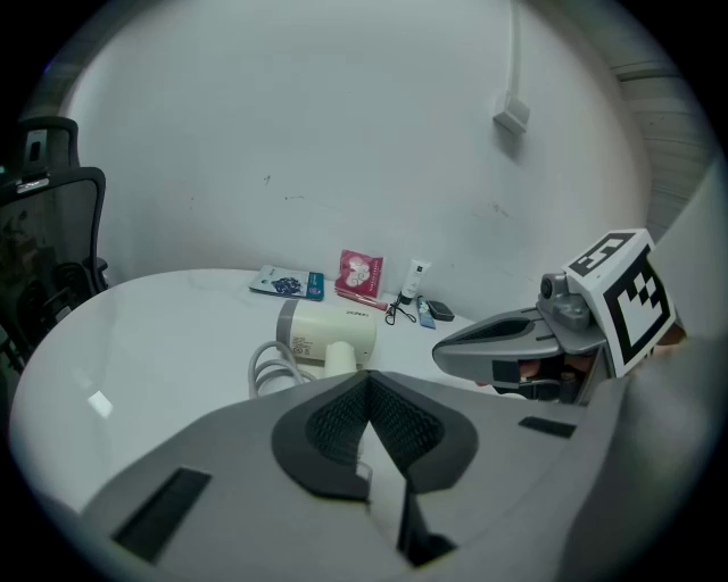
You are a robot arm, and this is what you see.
Of the dryer @ <330, 331> and point <380, 249>, the shallower in depth is the dryer @ <330, 331>.
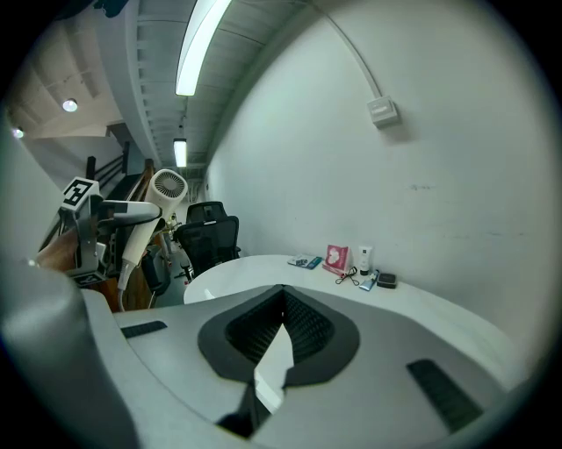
Of point <177, 118> and point <296, 190>, the shallower in depth is point <296, 190>.
